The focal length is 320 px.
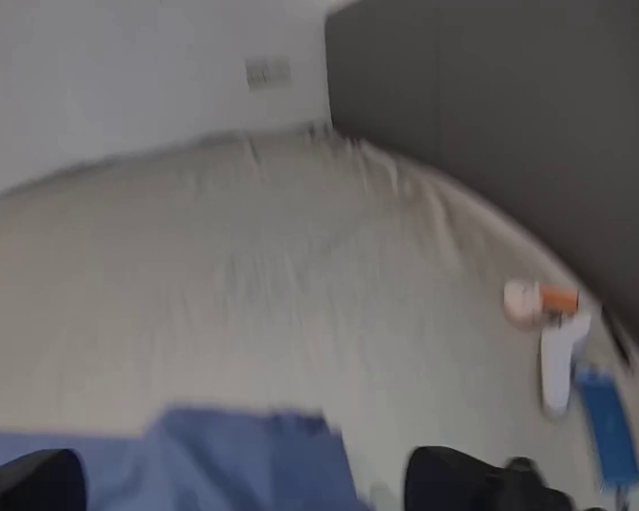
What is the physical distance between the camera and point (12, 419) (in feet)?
0.643

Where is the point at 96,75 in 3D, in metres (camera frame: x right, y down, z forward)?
(-0.815, -0.756, 0.940)

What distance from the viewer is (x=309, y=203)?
2.126 ft

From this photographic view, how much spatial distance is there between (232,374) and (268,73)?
1250 mm

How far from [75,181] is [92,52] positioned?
1.761ft

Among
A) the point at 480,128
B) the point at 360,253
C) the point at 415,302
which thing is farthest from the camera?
the point at 480,128

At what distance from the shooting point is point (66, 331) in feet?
1.037

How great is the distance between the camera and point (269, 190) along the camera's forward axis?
71.6cm

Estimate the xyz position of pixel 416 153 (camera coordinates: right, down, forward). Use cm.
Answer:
(25.5, -26.1, 79.6)

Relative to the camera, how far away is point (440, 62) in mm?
610

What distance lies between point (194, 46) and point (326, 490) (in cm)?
138.6

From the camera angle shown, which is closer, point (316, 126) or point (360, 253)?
point (360, 253)

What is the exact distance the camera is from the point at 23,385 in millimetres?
235

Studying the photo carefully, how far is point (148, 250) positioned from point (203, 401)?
0.326 meters

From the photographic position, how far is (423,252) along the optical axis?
49.4cm

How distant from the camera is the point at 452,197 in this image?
68.2 cm

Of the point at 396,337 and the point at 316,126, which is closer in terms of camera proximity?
the point at 396,337

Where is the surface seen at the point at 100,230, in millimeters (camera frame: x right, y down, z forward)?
(-448, -66, 565)

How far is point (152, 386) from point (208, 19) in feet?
4.296

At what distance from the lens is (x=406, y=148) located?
0.836 meters

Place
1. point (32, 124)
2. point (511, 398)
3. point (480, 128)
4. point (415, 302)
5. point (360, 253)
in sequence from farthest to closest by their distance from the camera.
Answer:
1. point (32, 124)
2. point (480, 128)
3. point (360, 253)
4. point (415, 302)
5. point (511, 398)

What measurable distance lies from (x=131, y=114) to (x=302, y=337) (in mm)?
1223

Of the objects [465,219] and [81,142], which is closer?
[465,219]
